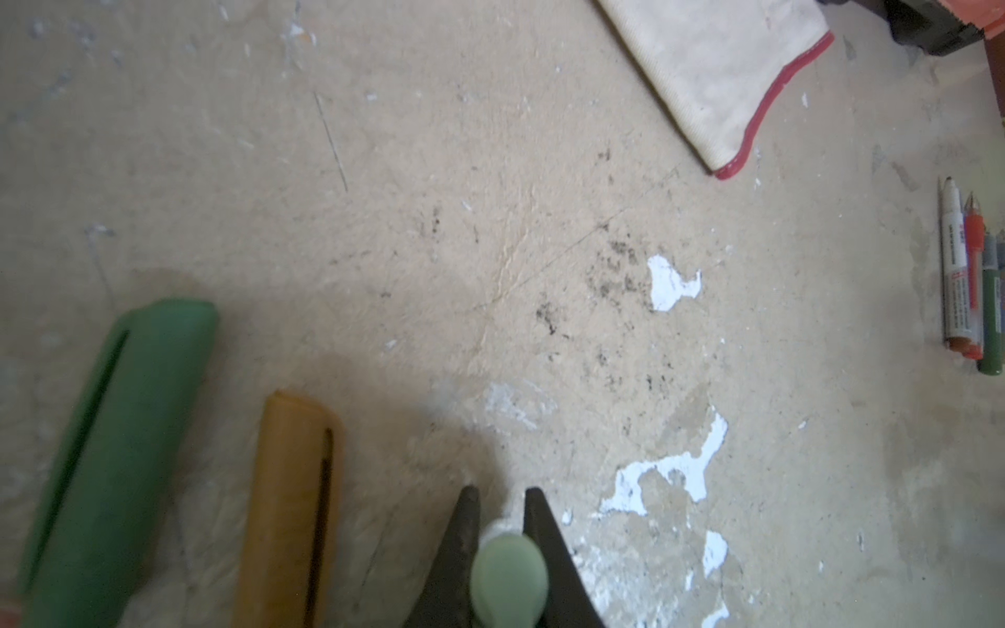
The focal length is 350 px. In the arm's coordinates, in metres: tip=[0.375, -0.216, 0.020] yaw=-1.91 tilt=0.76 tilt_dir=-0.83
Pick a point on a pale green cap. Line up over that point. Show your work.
Pale green cap: at (507, 581)
Going straight down, the gripper lands at: (492, 502)
Gap right in the image ≈ -0.016 m (measured in the arm's xy plane; from this camera angle, the point appears right of the landing spot)
Gap up in the image ≈ 0.002 m
Image right, in the arm's axes = (cos(yaw), sin(yaw)) = (cos(-1.91), sin(-1.91)) = (-0.333, -0.943)
Image up, in the arm's axes = (-sin(yaw), cos(yaw)) = (0.943, -0.333)
Move = gap right × image right + gap up × image up = -0.016 × (-0.333, -0.943) + 0.002 × (0.943, -0.333) = (0.007, 0.014) m
Target = tip + move = (0.375, -0.216) + (0.007, 0.014) = (0.382, -0.202) m
Length of the move = √(0.007² + 0.014²) = 0.016 m
Lined up already (within 0.02 m)? 0.016 < 0.02, so yes
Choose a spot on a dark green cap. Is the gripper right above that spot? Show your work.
Dark green cap: at (119, 462)
Going straight down, the gripper lands at: (492, 502)
Gap right in the image ≈ -0.077 m
Gap up in the image ≈ 0.018 m
Image right, in the arm's axes = (cos(yaw), sin(yaw)) = (cos(-1.91), sin(-1.91)) = (-0.333, -0.943)
Image up, in the arm's axes = (-sin(yaw), cos(yaw)) = (0.943, -0.333)
Move = gap right × image right + gap up × image up = -0.077 × (-0.333, -0.943) + 0.018 × (0.943, -0.333) = (0.043, 0.067) m
Target = tip + move = (0.375, -0.216) + (0.043, 0.067) = (0.418, -0.149) m
Length of the move = √(0.043² + 0.067²) = 0.080 m
Lined up (within 0.02 m)? 0.080 ≥ 0.02, so no
